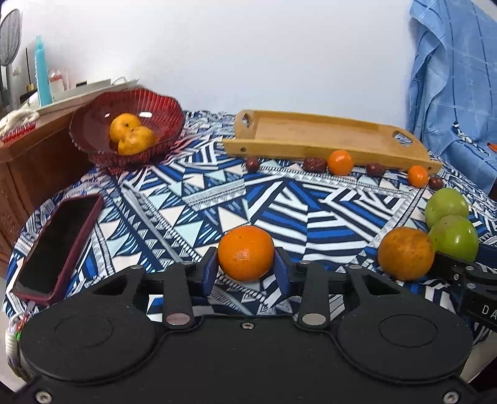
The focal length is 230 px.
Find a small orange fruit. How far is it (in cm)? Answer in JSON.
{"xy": [340, 163], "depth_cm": 28.1}
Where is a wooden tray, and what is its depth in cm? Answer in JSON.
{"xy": [264, 134], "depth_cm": 41.3}
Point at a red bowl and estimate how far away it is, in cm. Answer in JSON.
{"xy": [163, 117], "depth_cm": 41.4}
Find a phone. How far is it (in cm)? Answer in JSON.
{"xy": [68, 219], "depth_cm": 21.5}
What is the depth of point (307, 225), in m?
0.22
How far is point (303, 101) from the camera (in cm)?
67.8
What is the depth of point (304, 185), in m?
0.28
